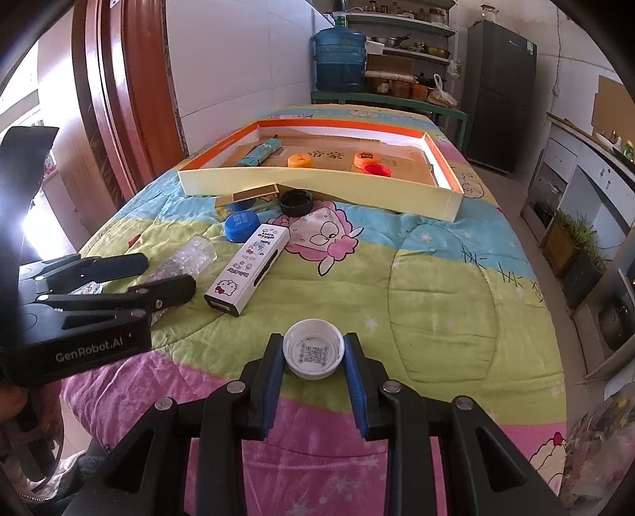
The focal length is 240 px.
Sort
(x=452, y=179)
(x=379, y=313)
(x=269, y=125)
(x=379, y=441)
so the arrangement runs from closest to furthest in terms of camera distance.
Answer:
(x=379, y=441) < (x=379, y=313) < (x=452, y=179) < (x=269, y=125)

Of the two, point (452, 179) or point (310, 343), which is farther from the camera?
point (452, 179)

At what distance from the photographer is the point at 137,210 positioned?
0.240 m

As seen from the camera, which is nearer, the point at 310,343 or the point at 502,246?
the point at 310,343

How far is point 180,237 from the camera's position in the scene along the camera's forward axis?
0.197 meters

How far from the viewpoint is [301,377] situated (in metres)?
0.115

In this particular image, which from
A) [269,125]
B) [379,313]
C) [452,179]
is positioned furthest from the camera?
[269,125]

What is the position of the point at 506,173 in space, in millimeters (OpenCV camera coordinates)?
(1816, -991, 1623)

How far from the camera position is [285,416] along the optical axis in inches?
4.00

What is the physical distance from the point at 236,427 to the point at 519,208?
195.9 centimetres

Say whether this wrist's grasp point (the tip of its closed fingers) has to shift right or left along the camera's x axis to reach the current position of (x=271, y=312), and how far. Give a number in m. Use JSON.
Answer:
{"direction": "left", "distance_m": 0.027}

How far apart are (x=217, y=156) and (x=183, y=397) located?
30.1 cm

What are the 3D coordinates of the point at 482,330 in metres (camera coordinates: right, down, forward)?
(0.107, 0.034, 0.127)

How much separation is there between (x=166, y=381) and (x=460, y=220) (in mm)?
271

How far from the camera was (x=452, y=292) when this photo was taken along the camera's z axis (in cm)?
14.8

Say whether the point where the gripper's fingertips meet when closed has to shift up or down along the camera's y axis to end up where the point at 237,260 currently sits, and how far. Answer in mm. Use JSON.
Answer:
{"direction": "up", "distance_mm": 48}

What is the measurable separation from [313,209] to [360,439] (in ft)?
0.591

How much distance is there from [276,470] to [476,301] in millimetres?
157

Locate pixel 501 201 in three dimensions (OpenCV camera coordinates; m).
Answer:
(1.298, -0.528, 1.270)

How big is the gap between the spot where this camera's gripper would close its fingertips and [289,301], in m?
0.033

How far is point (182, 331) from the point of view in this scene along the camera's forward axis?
13.3 centimetres

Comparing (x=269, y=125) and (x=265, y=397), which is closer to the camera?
(x=265, y=397)

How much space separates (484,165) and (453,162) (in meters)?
2.143

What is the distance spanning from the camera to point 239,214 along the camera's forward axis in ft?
0.631

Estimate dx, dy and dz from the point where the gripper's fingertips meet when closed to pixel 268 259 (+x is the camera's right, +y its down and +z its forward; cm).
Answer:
(-3.2, -4.8, 3.2)

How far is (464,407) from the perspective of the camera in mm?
60

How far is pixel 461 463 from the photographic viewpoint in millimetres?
43
